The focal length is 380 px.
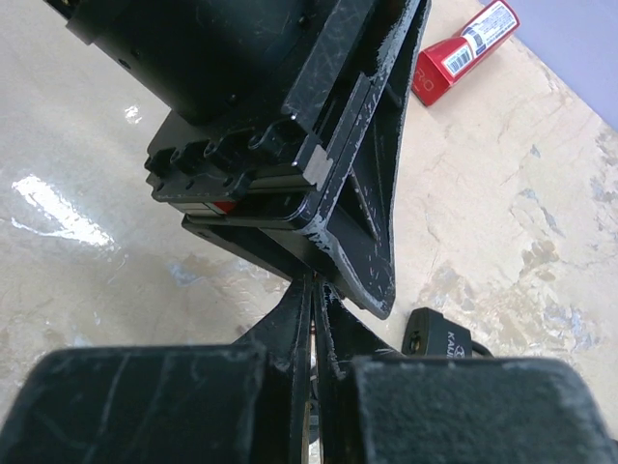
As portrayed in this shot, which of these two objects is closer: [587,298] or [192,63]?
[192,63]

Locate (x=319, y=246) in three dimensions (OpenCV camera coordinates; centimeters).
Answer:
(0.1, 0.2, 10.8)

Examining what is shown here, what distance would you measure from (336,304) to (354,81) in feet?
0.21

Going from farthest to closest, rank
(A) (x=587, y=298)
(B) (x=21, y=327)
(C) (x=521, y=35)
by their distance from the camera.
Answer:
1. (C) (x=521, y=35)
2. (A) (x=587, y=298)
3. (B) (x=21, y=327)

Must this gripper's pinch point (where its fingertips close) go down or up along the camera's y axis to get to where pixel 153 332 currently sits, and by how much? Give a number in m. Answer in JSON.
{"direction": "down", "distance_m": 0.041}

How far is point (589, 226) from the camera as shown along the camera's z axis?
459 millimetres

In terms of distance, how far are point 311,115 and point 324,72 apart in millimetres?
13

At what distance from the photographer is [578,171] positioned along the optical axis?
49.0cm

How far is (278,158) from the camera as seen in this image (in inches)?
3.48

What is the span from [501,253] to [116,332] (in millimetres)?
348

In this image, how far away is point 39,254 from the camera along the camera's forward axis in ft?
0.75

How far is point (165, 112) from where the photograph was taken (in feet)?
0.96

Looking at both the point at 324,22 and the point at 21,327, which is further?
the point at 21,327

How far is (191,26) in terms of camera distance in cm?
9.0

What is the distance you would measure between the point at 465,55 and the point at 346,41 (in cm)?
35.8

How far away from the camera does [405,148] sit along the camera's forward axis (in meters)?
0.38

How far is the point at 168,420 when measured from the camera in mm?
30

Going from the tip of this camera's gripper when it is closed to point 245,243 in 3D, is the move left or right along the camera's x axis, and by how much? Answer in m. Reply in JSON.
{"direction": "left", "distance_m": 0.025}

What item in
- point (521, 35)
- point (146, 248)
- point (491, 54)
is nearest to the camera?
point (146, 248)

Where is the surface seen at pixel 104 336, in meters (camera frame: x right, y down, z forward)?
(-0.128, 0.060, 0.227)

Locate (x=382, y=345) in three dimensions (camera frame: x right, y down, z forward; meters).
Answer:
(0.014, 0.023, 0.081)

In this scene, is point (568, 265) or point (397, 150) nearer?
point (397, 150)

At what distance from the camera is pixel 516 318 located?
1.186 ft

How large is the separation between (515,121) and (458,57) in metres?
0.14

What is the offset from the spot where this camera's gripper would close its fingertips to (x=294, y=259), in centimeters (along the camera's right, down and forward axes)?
(-0.8, -0.9, 0.4)

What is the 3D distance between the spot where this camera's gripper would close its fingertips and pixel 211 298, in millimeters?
132

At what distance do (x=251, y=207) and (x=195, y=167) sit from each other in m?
0.03
